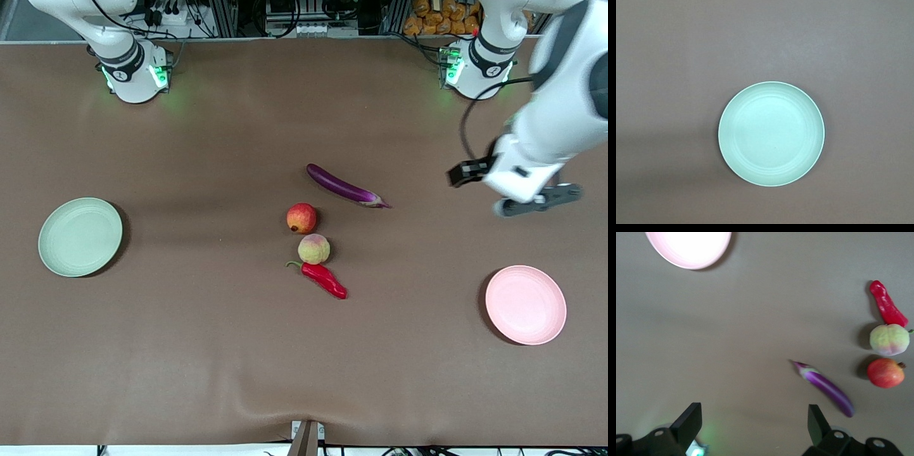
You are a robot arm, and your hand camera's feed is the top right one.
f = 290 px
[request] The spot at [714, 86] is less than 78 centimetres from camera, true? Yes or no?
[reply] Yes.
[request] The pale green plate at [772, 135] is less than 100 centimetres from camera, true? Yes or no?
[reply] Yes.
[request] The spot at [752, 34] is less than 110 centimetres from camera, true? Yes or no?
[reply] Yes.
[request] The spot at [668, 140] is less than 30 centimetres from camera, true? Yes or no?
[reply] No.
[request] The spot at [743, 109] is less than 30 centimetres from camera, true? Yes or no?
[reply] No.
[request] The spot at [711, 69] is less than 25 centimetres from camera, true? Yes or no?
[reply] No.
